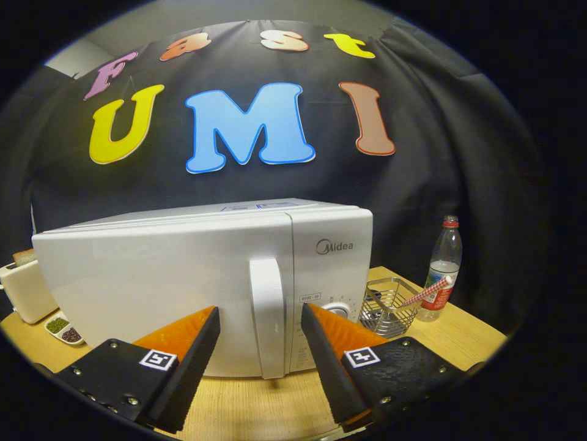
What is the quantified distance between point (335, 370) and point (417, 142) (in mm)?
693

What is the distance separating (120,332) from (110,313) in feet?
0.108

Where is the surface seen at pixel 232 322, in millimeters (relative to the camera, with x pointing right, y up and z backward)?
(-47, -97, -140)

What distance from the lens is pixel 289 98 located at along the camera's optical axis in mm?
474

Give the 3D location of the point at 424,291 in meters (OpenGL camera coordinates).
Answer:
(0.188, -0.107, -0.219)

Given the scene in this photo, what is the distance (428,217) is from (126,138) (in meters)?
0.963

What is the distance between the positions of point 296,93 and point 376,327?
0.664 meters

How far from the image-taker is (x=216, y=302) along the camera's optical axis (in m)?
0.132

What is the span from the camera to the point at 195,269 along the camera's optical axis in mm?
125

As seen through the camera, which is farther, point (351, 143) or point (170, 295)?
point (351, 143)

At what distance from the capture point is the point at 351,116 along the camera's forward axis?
0.499 m

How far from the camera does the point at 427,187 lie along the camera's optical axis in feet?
1.670

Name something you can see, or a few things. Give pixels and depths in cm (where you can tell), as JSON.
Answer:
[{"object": "white toaster", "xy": [25, 288]}, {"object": "clear water bottle", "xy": [441, 269]}, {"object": "wooden table", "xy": [254, 404]}, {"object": "control panel", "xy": [331, 275], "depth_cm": 15.7}, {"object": "wire basket", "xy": [387, 306]}, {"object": "white microwave", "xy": [156, 269], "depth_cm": 11.7}]

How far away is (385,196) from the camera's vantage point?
52.1 cm

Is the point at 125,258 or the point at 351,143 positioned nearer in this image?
the point at 125,258

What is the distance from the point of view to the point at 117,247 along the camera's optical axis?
10.7cm

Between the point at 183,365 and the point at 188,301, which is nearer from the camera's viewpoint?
the point at 183,365

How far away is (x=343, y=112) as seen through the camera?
49.6cm
